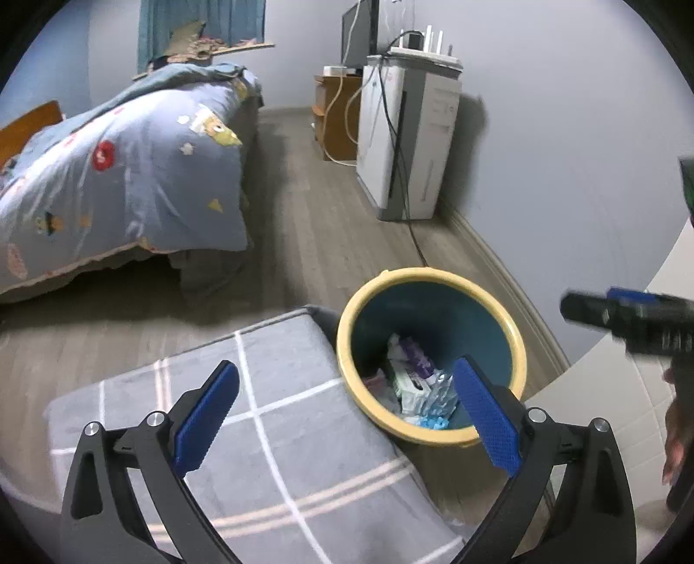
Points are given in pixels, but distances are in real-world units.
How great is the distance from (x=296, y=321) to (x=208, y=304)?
1.402ft

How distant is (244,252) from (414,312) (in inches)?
20.36

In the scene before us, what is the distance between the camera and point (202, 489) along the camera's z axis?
0.199 metres

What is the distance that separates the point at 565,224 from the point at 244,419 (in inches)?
29.09

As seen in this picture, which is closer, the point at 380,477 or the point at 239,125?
the point at 380,477

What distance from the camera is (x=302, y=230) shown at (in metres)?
0.904

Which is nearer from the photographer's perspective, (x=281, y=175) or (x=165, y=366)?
(x=165, y=366)

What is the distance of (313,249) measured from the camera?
83.4cm

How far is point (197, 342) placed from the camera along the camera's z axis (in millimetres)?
576

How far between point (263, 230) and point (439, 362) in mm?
710

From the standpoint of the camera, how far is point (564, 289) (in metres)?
0.501

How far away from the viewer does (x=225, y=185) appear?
48.0cm

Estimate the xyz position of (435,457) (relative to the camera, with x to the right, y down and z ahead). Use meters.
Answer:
(0.173, 0.337, 0.428)

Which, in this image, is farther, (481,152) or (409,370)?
(481,152)

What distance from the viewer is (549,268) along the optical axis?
0.546 m

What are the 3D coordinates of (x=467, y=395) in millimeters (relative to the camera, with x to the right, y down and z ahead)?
(48, 44, 93)

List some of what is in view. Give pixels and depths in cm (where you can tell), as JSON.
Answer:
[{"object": "grey checked blanket", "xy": [268, 438], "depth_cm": 25.3}, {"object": "white appliance", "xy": [407, 138], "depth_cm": 74.6}, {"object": "blue quilt", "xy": [116, 173]}]

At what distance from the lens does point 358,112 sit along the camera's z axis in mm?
1186
